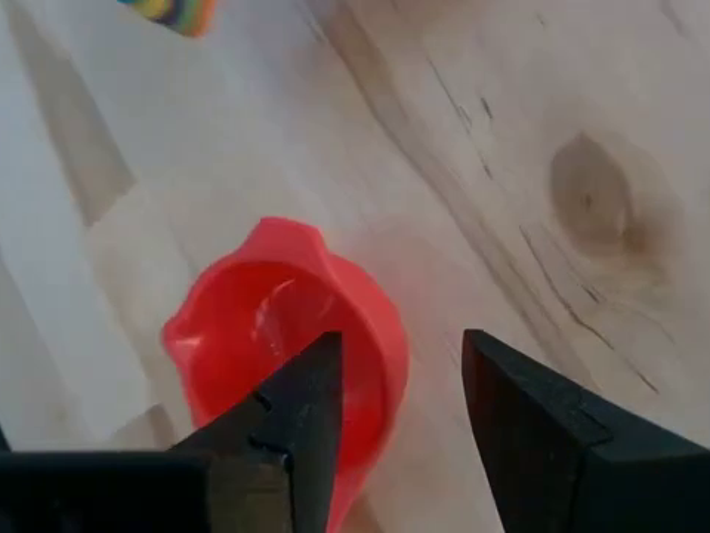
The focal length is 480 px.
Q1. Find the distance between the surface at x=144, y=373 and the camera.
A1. 17.6 cm

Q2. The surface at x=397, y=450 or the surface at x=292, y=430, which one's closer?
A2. The surface at x=292, y=430

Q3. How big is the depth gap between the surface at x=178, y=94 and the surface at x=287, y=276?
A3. 4.2 cm

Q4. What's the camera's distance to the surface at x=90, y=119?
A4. 17.6 cm

